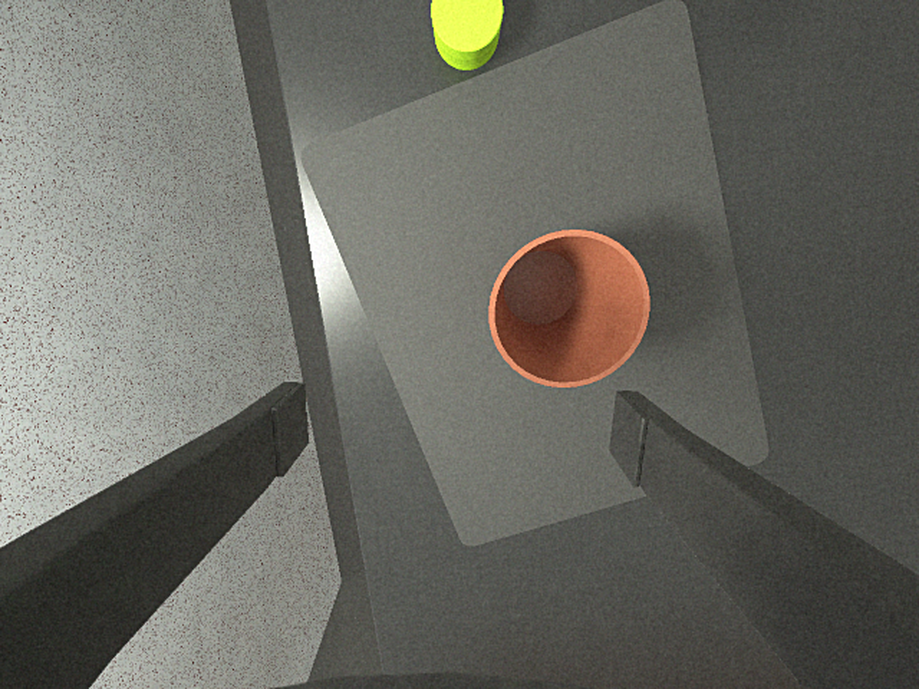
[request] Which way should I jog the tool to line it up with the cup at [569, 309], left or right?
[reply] right
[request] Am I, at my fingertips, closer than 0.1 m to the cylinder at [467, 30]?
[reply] No
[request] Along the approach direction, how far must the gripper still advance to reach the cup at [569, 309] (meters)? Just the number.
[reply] 0.179
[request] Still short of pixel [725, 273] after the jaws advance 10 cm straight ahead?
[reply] Yes
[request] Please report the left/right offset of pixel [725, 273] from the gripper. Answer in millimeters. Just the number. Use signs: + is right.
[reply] 189
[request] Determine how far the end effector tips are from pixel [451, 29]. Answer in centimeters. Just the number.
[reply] 22.8
